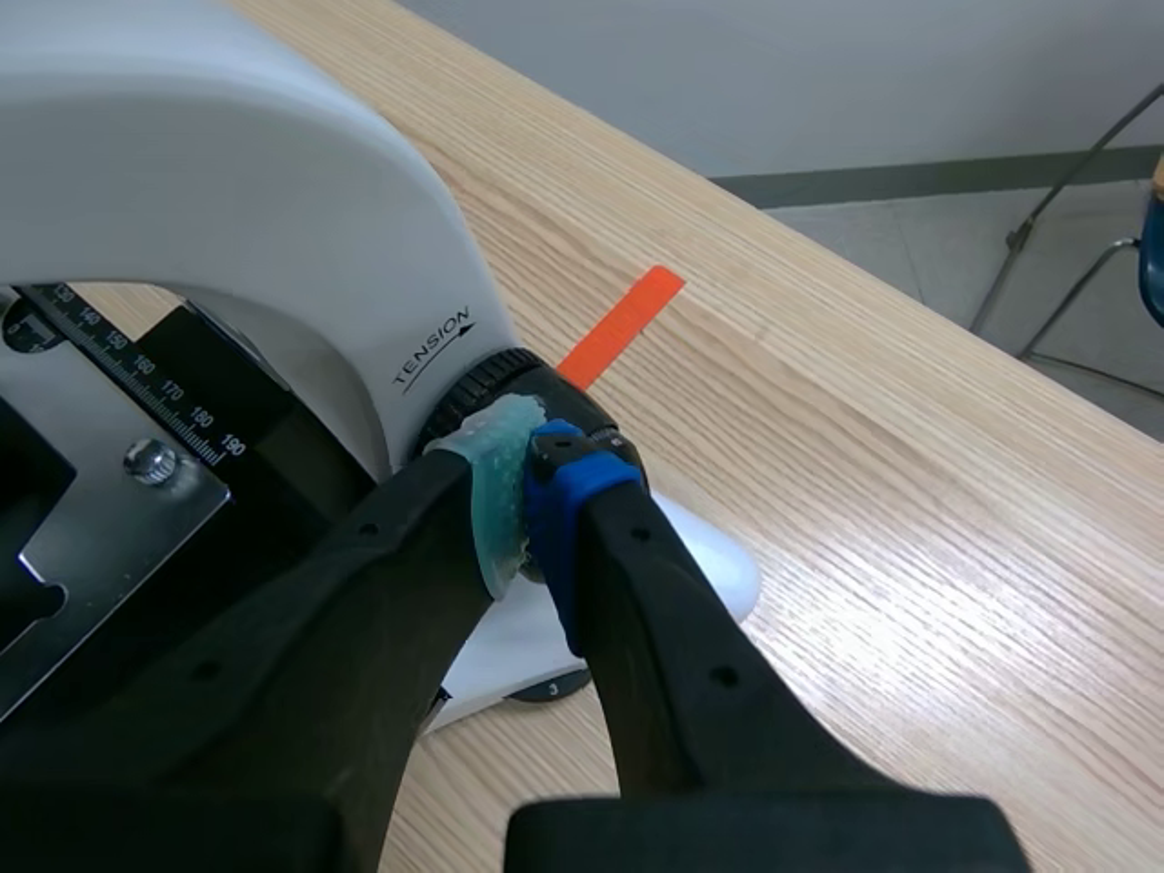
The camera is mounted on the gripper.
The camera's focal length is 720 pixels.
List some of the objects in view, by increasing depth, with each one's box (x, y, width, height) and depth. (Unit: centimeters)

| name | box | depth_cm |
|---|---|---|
| white sewing machine | [0, 0, 582, 726] | 12.2 |
| orange tape strip | [558, 266, 126, 123] | 38.6 |

